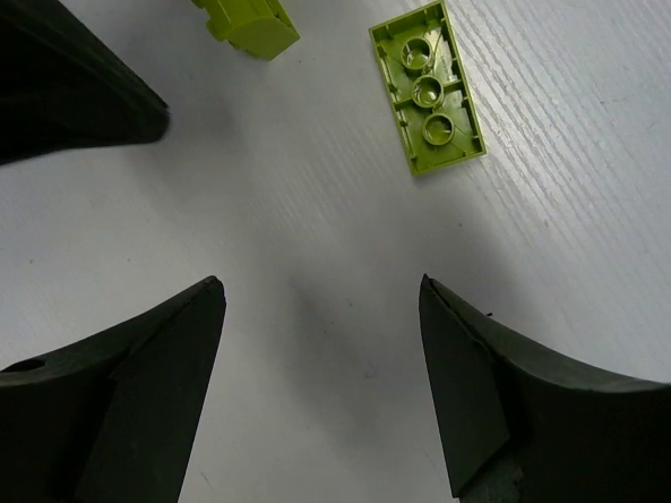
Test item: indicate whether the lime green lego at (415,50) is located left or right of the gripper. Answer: right
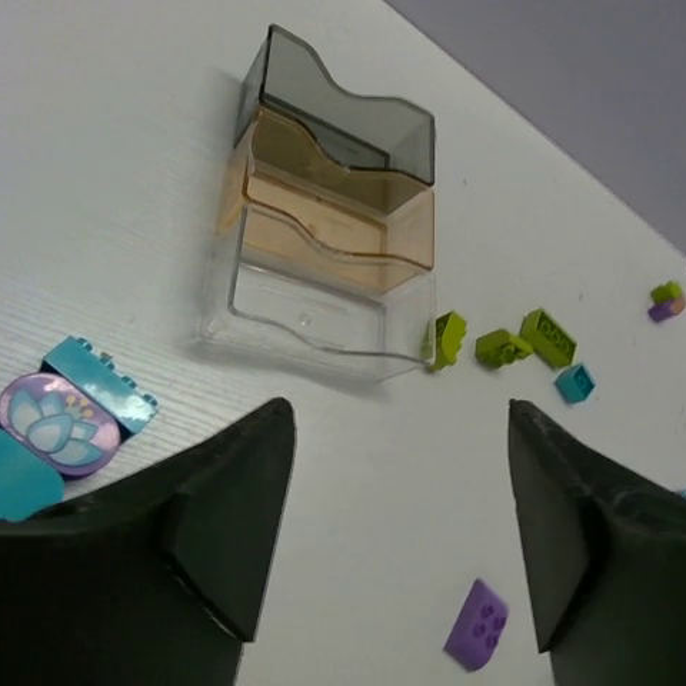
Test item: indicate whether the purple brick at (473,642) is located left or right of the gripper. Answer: right
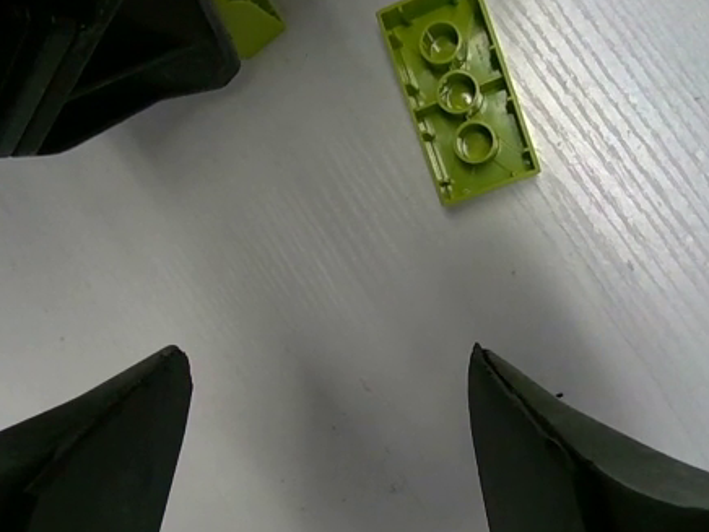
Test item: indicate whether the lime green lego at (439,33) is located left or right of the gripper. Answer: right
